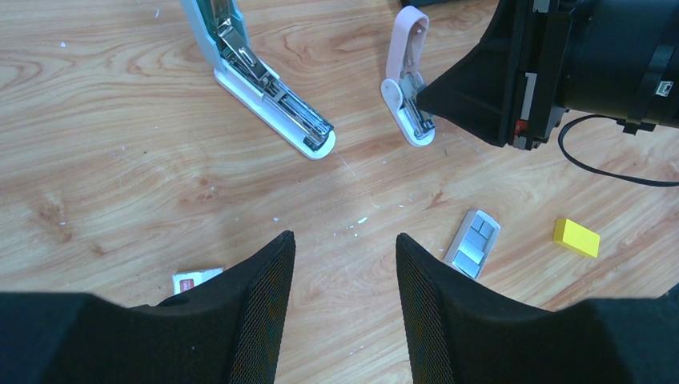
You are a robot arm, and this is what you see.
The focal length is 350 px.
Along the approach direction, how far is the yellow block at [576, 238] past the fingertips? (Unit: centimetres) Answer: 11.3 cm
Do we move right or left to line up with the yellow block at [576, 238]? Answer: right
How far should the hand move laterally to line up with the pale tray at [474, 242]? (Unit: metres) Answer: 0.113 m to the right
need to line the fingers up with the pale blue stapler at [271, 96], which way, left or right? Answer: left
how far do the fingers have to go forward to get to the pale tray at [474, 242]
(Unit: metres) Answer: 0.085 m
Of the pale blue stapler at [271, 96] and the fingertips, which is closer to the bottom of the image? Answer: the fingertips
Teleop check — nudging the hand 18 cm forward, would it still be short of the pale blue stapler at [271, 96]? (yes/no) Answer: no
